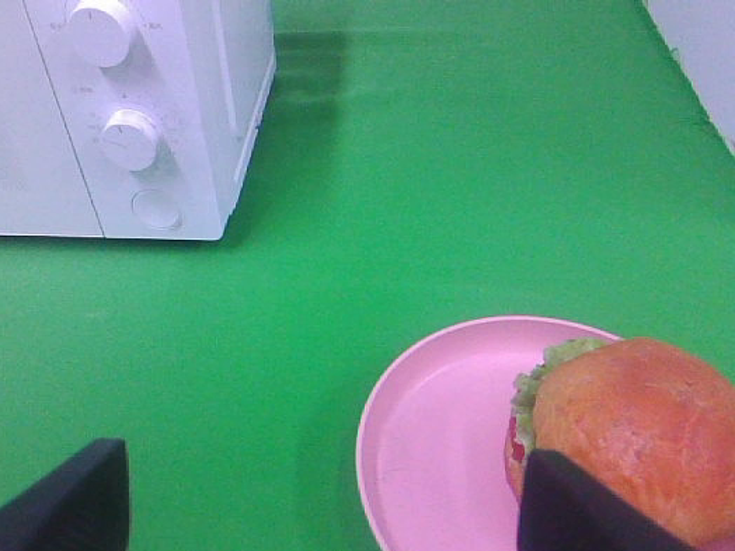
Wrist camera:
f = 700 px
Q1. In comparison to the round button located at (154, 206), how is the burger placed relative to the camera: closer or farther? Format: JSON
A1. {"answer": "closer"}

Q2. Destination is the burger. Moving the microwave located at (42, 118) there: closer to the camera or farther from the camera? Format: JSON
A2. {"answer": "closer"}

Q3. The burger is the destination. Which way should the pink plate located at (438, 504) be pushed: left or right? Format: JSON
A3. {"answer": "right"}

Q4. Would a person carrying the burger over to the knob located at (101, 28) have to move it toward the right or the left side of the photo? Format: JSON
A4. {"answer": "left"}

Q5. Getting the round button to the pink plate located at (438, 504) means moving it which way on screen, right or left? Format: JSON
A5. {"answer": "right"}

